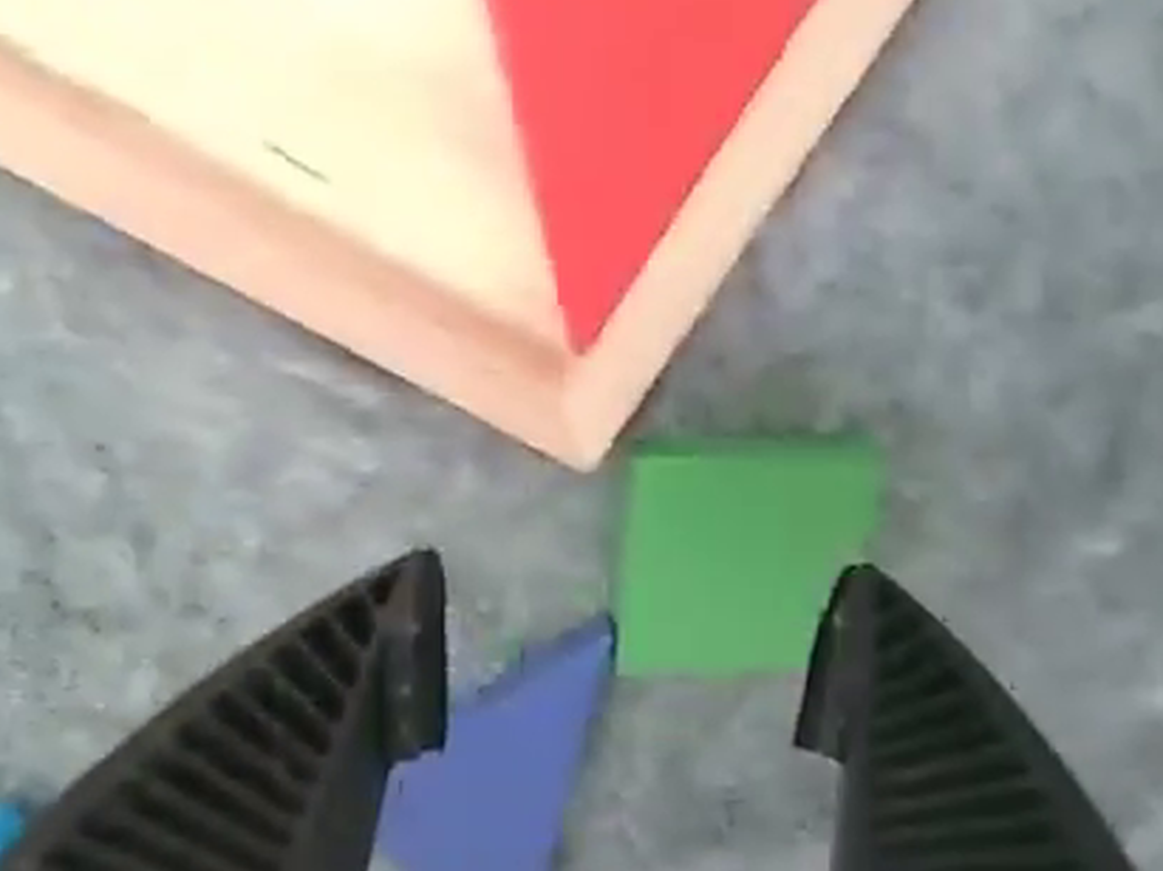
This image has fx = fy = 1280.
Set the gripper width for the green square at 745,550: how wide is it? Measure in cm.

It measures about 3.5 centimetres.

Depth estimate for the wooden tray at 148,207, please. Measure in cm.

It's 15.9 centimetres away.

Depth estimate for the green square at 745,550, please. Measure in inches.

Close to 7.1 inches.

